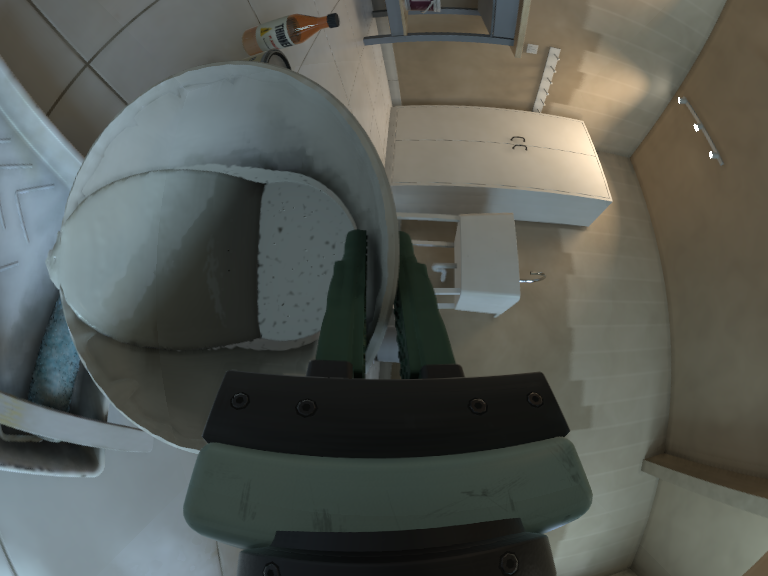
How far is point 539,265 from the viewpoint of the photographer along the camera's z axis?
2.11 metres

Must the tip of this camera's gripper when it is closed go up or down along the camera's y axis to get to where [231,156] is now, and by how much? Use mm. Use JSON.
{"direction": "up", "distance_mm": 79}

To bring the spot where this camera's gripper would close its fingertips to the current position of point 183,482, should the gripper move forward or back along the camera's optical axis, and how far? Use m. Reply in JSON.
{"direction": "forward", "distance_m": 0.145}

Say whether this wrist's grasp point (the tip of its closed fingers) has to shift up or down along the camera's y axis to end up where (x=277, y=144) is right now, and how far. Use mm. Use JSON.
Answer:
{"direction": "up", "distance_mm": 80}

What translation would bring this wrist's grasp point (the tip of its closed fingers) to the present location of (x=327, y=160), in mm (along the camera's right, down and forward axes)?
(-34, -58, 9)

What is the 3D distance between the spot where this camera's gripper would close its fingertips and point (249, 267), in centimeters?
16.7

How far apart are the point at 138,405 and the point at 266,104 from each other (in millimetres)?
179

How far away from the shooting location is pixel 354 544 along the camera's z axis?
0.03m

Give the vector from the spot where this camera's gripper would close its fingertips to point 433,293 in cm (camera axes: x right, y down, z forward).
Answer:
(2.3, 2.8, -5.5)

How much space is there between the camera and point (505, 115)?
2.02 metres

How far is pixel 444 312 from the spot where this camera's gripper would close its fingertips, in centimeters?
203.4

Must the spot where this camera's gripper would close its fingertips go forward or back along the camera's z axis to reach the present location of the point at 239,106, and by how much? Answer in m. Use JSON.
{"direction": "back", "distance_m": 0.037}

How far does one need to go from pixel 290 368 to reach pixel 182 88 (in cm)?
19.8

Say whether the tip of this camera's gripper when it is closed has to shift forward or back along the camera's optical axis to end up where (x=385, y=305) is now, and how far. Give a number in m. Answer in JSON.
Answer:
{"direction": "back", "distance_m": 0.060}

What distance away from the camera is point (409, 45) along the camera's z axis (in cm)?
165.1

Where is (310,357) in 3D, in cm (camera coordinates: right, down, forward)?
(-5.6, 5.3, 21.4)

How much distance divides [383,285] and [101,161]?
0.567ft

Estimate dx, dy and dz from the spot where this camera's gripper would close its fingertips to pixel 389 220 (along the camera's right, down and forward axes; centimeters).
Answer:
(0.5, 0.1, -6.2)

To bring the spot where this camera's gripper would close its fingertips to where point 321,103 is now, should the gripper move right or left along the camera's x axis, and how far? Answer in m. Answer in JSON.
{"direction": "left", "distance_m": 0.023}

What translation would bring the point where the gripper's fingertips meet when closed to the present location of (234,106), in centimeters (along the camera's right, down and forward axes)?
(-8.2, -7.9, -3.8)
